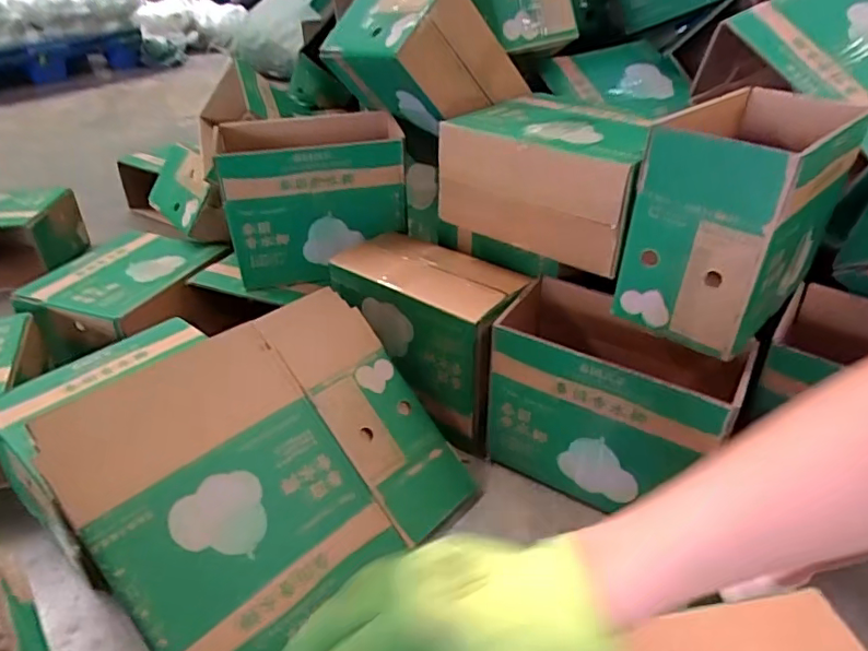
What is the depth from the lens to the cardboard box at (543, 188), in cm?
79.0
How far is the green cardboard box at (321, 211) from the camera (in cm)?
95.4
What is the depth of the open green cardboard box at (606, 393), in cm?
75.8
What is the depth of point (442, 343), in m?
0.810
